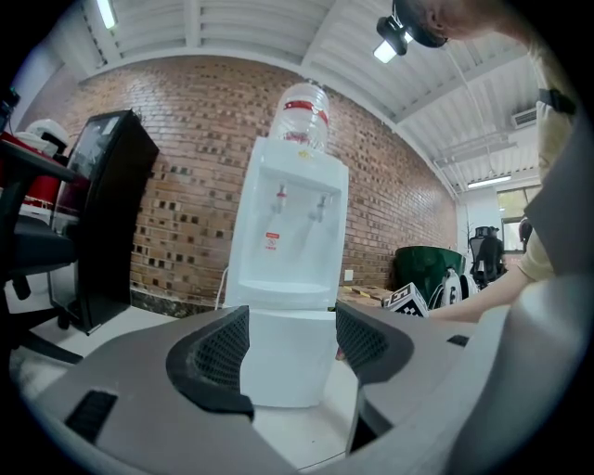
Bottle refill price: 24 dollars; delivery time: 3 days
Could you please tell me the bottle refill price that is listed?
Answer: The listed bottle refill price is 24 dollars.
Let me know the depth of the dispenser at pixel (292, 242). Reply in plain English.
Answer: I'd estimate 14.8 inches.
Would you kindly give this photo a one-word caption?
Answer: Hydration
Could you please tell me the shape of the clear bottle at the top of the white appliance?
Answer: The clear bottle is roughly cylindrical.
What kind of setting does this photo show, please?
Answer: An indoor room, like an office
